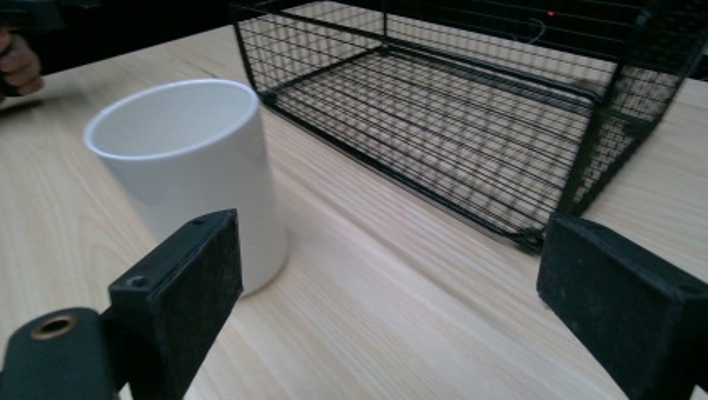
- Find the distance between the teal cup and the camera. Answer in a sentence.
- I don't see the teal cup anywhere in the frame.
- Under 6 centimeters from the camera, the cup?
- No.
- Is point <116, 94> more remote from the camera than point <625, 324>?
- Yes.
